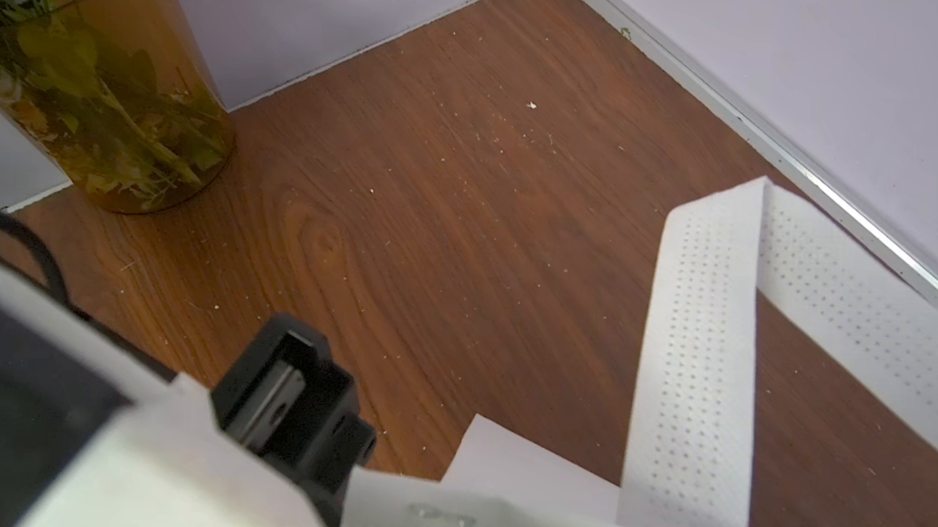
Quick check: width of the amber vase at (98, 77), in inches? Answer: 5.5 inches
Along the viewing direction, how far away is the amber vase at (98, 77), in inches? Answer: 14.2 inches
